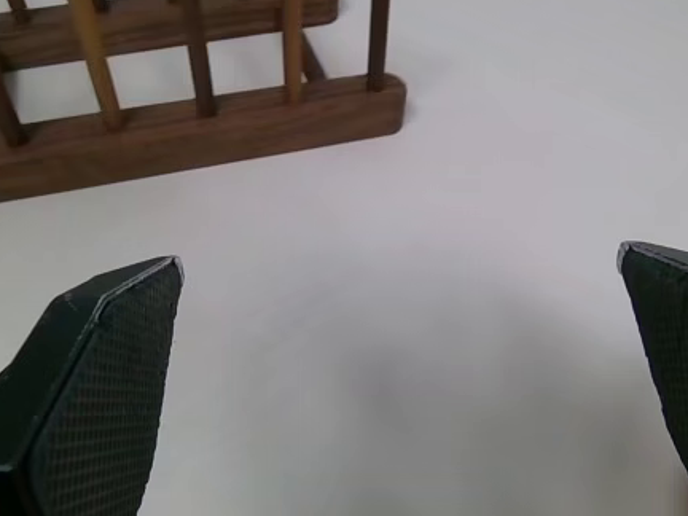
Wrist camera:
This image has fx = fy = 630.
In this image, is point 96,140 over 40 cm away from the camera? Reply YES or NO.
NO.
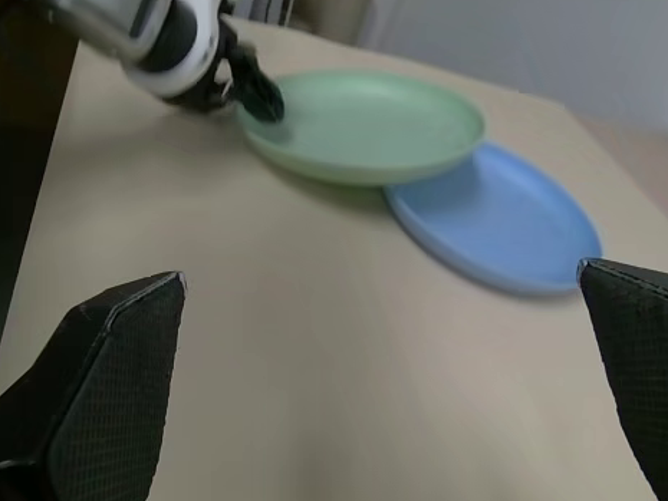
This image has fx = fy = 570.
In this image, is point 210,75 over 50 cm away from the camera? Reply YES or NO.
NO.
